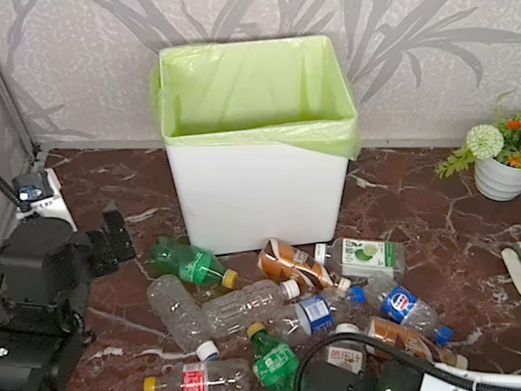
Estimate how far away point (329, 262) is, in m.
1.024
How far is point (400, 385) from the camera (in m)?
0.588
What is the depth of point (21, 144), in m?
1.240
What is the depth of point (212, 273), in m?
0.982
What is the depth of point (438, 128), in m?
1.265
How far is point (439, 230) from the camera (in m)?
1.101
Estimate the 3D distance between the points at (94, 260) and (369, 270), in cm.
50.8
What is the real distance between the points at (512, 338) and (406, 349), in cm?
20.4
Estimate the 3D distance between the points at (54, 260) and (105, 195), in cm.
65.5
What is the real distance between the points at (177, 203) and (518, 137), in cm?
63.6
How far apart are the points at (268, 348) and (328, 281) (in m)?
0.158
